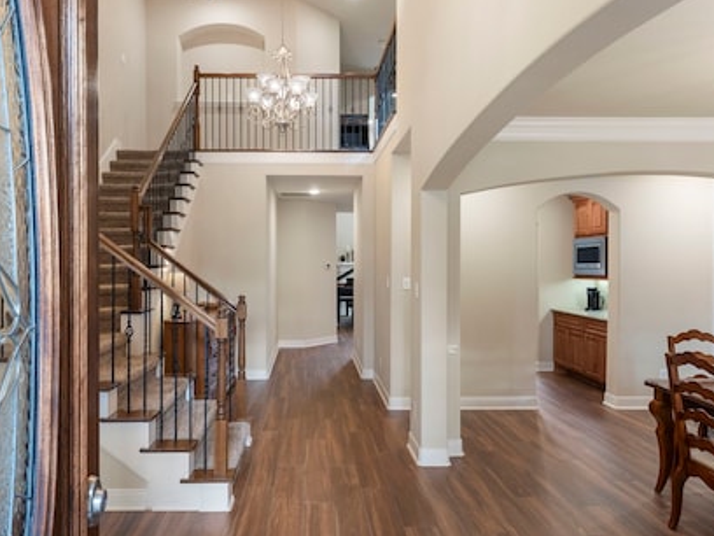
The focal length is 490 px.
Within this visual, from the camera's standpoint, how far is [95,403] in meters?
0.83

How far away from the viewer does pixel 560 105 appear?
3715 millimetres

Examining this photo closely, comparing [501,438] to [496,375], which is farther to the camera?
[496,375]

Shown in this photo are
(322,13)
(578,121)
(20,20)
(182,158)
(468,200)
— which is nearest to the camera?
(20,20)

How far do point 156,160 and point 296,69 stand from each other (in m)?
4.00

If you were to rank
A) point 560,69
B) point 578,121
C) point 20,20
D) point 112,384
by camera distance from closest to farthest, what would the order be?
point 20,20 → point 560,69 → point 112,384 → point 578,121

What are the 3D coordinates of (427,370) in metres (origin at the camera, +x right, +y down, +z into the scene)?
(0.52, 0.78, 3.78)

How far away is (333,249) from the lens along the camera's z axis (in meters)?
9.30

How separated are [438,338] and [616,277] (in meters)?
2.68

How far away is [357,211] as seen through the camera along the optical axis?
719cm

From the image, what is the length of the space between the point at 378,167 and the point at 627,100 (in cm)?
276

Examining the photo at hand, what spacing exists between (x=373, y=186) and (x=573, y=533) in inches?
168

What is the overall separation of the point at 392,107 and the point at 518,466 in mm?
3933

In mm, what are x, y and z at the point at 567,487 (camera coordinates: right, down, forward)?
(1408, 1482, 3440)

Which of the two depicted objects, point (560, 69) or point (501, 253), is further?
point (501, 253)

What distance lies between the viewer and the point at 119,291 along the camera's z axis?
428 cm

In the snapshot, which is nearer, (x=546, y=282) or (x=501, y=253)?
(x=501, y=253)

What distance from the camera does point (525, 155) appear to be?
4.18 m

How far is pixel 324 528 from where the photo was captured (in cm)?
279

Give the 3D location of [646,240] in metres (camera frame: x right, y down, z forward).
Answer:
(3.02, -0.28, 5.43)

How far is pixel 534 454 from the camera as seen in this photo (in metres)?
4.04

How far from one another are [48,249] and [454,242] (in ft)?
12.6

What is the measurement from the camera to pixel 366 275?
256 inches
